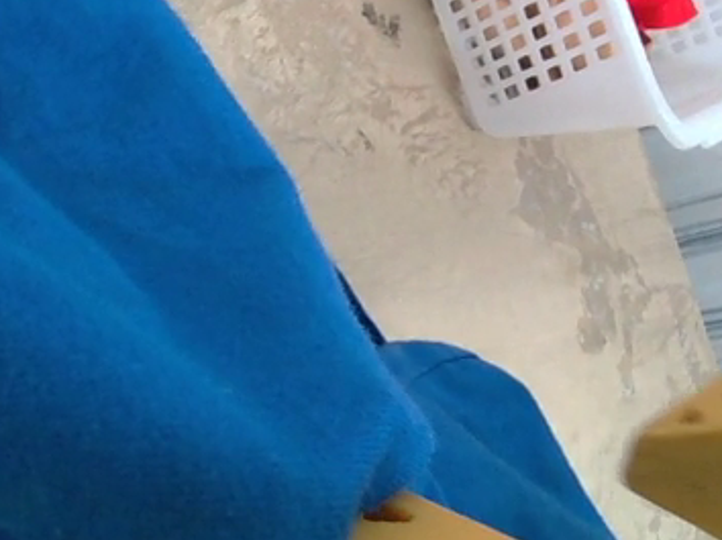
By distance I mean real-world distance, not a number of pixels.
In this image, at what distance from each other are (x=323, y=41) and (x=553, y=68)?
111mm

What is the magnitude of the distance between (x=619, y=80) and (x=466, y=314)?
0.13 meters

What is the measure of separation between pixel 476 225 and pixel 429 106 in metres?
0.07

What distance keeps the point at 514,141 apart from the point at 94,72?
1.329ft

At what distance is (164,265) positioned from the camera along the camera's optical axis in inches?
3.02

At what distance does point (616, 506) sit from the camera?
460 mm

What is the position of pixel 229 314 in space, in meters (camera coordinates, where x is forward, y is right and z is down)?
(0.074, -0.012, 0.004)

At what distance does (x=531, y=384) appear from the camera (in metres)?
0.42

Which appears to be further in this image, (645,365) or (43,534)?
(645,365)

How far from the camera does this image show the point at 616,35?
0.34 metres

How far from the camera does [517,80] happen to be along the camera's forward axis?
394mm

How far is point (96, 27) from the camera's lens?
8.7 cm

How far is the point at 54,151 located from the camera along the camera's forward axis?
8.2 centimetres

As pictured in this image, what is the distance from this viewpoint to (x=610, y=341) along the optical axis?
1.662 feet

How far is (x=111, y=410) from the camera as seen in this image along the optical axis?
0.06m

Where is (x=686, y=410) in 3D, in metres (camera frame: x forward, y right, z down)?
(0.192, 0.075, 0.032)

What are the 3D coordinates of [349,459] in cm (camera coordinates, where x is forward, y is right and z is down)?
(6.8, -0.1, 1.6)

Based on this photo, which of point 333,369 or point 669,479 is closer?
point 333,369

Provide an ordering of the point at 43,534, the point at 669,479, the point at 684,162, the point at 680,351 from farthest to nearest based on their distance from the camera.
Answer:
the point at 684,162 → the point at 680,351 → the point at 669,479 → the point at 43,534

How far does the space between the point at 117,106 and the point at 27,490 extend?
0.137 ft

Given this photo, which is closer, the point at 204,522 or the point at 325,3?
the point at 204,522

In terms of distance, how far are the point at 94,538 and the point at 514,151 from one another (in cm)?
42.7

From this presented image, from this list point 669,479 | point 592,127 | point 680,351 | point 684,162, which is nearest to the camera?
point 669,479
